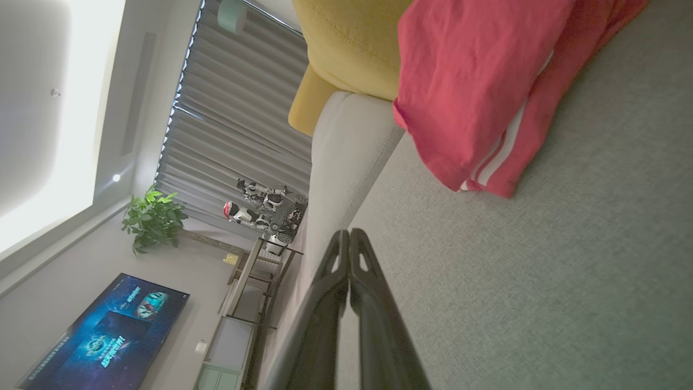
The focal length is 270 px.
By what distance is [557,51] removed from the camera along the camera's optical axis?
0.163m

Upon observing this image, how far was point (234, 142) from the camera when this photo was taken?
372.4 centimetres

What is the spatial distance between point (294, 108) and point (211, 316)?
2391 mm

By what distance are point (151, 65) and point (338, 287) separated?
4.305 meters

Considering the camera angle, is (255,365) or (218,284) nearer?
(255,365)

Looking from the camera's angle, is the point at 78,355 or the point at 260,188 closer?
the point at 78,355

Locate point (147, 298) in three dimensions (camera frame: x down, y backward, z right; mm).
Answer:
(822, -2631, -2001)

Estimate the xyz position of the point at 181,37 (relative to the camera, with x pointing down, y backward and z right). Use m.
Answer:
(-2.155, -3.119, -1.986)

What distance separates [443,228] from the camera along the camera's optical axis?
0.237 metres

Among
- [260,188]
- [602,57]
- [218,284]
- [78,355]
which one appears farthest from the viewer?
[260,188]

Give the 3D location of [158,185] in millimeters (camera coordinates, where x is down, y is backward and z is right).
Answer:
(-464, -3904, -2784)

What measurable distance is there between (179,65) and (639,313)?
4.291 meters

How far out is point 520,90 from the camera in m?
0.166

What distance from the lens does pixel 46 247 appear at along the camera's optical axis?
8.502 feet

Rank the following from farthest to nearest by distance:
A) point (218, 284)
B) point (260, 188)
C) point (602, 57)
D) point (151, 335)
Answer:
point (260, 188) → point (218, 284) → point (151, 335) → point (602, 57)

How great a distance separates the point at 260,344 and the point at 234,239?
6.269 ft

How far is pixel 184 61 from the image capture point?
3234 mm

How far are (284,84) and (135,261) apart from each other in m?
2.781

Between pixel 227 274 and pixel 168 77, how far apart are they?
260.1 cm

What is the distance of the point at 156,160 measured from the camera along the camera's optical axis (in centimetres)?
371.7

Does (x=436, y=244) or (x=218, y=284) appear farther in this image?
(x=218, y=284)

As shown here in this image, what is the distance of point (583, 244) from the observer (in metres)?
0.140

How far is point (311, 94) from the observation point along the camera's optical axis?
2727mm
